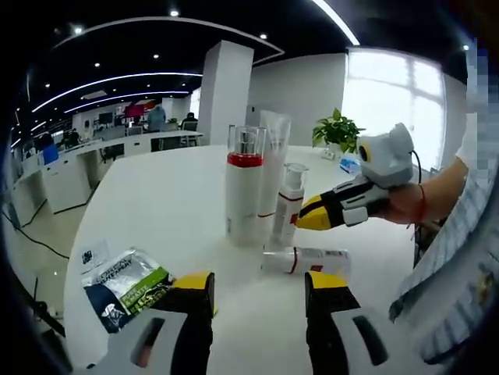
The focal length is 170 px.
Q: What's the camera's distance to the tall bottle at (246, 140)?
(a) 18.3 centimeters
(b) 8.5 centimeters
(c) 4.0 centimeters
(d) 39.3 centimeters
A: a
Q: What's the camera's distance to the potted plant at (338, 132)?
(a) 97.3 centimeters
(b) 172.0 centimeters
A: a
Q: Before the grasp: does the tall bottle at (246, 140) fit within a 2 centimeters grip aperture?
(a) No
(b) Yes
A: a
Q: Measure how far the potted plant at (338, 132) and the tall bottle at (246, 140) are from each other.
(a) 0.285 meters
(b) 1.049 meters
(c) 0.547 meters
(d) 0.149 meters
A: b
